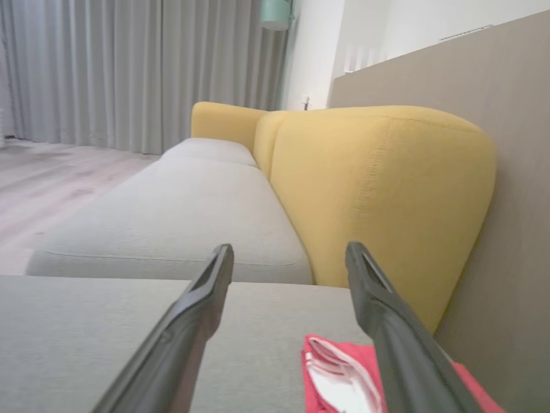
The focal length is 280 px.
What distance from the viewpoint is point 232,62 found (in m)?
3.378

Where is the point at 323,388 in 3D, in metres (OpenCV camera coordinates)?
(0.044, 0.163, 0.238)

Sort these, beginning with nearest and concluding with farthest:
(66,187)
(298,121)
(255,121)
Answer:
1. (298,121)
2. (66,187)
3. (255,121)

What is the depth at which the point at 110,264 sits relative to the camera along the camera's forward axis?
0.528m

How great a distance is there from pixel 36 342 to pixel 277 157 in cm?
128.4

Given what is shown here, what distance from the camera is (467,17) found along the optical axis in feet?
3.512

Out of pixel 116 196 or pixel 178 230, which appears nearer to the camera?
pixel 178 230

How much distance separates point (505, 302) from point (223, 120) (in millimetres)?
2563

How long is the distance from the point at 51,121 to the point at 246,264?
379.0 centimetres

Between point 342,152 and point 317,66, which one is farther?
point 317,66

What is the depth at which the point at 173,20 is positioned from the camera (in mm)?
3182

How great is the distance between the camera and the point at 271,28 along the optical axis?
3.074 metres

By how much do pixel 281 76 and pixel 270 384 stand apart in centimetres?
367.5

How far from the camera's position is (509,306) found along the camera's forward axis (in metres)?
0.495

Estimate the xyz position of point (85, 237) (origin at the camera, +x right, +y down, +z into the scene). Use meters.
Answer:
(-0.369, 0.061, 0.556)

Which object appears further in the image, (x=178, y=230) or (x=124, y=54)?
(x=124, y=54)

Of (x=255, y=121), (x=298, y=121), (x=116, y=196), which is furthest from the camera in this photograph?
(x=255, y=121)

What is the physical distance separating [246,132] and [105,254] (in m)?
2.325

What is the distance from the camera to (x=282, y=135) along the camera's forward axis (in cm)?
139.6

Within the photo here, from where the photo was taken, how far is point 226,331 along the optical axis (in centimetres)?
30.9

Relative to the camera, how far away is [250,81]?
3466 millimetres

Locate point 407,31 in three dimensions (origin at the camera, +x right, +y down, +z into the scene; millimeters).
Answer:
(674, -893, 1465)

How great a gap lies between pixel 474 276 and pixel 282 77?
338.0 cm
